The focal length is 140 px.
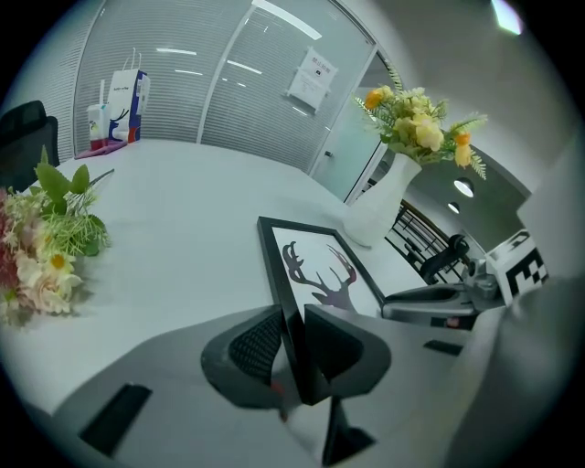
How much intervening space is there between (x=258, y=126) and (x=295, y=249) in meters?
1.192

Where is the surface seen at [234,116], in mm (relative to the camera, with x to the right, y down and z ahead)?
(-428, -879, 789)

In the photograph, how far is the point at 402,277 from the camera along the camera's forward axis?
265 mm

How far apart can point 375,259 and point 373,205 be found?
11.8 centimetres

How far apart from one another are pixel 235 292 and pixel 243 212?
0.134 meters

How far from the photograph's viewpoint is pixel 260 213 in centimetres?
22.9

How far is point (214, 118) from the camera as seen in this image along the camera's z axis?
73.5 centimetres

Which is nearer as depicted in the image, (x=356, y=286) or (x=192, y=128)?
(x=356, y=286)

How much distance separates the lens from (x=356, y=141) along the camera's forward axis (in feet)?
4.762

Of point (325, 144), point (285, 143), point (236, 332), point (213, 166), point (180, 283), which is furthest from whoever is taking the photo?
point (325, 144)

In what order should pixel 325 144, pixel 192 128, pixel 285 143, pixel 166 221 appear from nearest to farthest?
pixel 166 221 → pixel 192 128 → pixel 285 143 → pixel 325 144

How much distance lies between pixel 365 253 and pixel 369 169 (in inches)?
79.94

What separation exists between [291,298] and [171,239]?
14.1 centimetres

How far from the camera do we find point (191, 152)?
362 millimetres

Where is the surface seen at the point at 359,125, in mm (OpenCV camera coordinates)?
(803, -1306, 1291)

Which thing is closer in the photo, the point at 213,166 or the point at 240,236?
the point at 240,236

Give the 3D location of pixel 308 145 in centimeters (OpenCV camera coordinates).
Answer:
(16.0, -88.3, 121.7)

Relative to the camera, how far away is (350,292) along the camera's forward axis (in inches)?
5.89

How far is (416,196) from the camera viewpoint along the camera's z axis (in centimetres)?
402.7

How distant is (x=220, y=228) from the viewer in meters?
0.165

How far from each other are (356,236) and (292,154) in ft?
4.021

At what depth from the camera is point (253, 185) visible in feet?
1.035

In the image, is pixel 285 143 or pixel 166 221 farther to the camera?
pixel 285 143
